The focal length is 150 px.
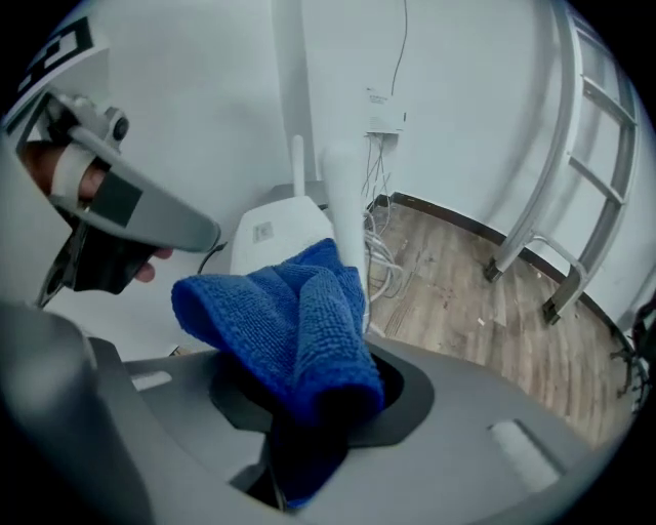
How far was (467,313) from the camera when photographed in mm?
479

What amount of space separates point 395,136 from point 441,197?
475mm

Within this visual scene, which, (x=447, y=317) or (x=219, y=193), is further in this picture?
(x=447, y=317)

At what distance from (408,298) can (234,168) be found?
72.8 centimetres

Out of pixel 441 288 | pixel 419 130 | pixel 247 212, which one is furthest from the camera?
pixel 419 130

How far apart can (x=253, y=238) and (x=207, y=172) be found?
0.312m

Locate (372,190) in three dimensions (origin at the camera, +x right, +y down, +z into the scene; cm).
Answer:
(26.2, -39.8, 82.6)

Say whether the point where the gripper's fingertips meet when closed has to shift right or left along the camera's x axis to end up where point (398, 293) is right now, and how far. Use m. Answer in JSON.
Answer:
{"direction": "right", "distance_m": 0.291}

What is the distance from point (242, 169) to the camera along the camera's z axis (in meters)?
0.370

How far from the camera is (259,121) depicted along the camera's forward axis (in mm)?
330

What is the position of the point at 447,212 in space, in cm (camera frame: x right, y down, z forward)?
(79.6, -31.1, 85.2)

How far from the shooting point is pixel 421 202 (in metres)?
0.928

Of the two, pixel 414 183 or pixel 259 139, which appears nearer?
pixel 259 139

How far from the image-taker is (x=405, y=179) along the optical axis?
90.9cm

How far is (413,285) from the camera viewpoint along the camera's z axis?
0.595m

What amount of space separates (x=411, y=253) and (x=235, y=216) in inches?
29.92

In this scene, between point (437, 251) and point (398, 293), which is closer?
point (398, 293)

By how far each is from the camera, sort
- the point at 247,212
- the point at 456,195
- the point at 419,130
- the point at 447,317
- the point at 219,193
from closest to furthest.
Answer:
the point at 247,212 < the point at 219,193 < the point at 447,317 < the point at 419,130 < the point at 456,195

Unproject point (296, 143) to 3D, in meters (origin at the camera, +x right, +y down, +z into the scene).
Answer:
(-0.047, -0.184, 0.209)

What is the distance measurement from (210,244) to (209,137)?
387mm

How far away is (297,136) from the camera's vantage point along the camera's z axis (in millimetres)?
204

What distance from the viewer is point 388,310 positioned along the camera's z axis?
0.537m

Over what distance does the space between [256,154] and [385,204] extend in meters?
0.897

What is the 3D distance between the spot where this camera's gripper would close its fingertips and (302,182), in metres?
0.246

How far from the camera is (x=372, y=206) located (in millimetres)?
952

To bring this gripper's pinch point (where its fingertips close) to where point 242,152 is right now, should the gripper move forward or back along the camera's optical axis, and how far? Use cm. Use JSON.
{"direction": "forward", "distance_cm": 23.8}

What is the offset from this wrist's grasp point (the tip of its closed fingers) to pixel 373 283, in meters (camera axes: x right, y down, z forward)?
(0.202, 0.046, 0.521)
